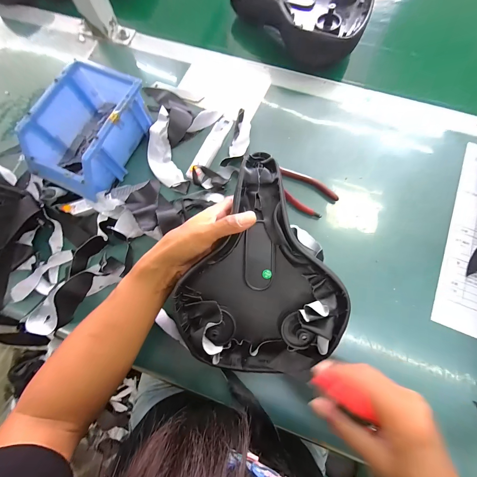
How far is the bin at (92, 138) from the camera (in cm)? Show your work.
Edge pixels: (113, 70), (54, 183)
Real span ≈ 19.3 cm
Span in the image = √((113 − 54)² + (183 − 70)²) = 127 px
Focal length ≈ 230 px
Distance = focal length × real span / span in the image = 230 × 19.3 / 127 = 35.0 cm
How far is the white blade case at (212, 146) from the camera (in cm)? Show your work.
Edge pixels: (227, 115), (191, 179)
Real span ≈ 11.6 cm
Span in the image = √((227 − 191)² + (179 − 115)²) = 73 px
Distance = focal length × real span / span in the image = 230 × 11.6 / 73 = 36.5 cm
